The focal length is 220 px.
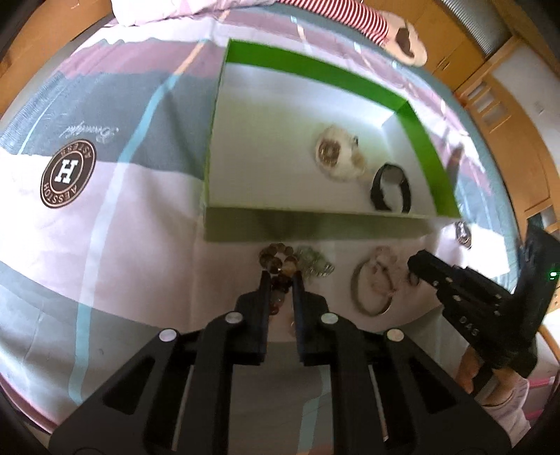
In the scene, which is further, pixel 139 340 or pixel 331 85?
pixel 331 85

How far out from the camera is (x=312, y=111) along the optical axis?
25.9 cm

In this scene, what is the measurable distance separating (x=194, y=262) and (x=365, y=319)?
6.56 inches

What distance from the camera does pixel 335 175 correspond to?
8.70 inches

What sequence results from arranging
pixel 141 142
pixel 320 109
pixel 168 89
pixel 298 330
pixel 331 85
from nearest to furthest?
pixel 298 330 < pixel 141 142 < pixel 168 89 < pixel 331 85 < pixel 320 109

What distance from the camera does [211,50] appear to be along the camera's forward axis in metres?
0.25

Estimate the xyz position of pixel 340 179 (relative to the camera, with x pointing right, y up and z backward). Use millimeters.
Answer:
(67, 49, -229)

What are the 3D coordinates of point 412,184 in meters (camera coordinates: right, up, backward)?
(0.192, 0.055, -0.264)

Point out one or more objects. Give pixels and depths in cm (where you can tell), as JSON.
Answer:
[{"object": "green box", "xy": [314, 225], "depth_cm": 14.7}, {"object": "brown bead bracelet", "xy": [276, 260]}, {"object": "bedsheet", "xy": [140, 209], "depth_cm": 15.2}, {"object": "green beads", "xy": [313, 261], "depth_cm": 18.9}]

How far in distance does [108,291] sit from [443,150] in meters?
0.65

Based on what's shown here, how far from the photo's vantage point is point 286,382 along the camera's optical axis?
0.14 metres

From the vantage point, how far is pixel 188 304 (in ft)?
0.47

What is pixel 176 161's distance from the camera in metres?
0.18

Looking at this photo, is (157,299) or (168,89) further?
(168,89)

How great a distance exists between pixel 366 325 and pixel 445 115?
2.715 ft

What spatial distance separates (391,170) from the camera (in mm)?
238

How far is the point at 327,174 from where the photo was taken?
0.23 m

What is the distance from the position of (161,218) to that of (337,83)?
0.26 m
